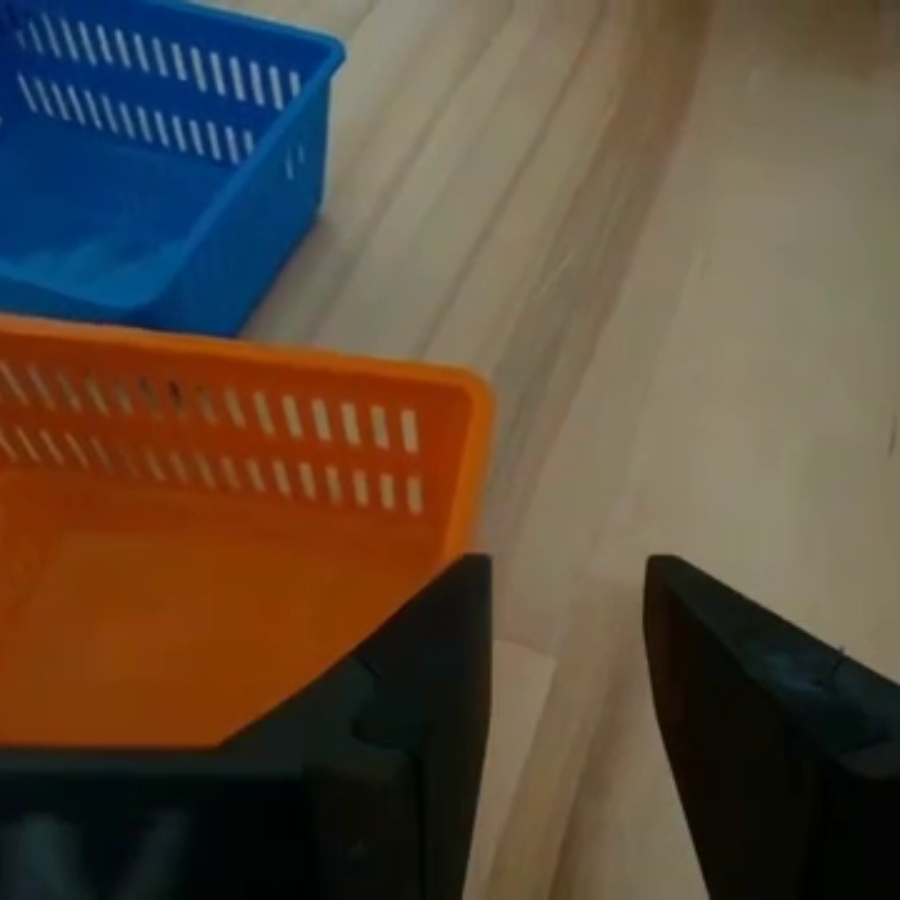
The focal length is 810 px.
Assuming grippers parked at each side edge of the image and the closer one picks things up, will the left gripper pick up the blue basket at (43,158)?
(A) yes
(B) no
Answer: A
Would the part of the blue basket at (43,158) be in the half of this photo touching the neighbouring image if the neighbour went on the right?
(A) yes
(B) no
Answer: B
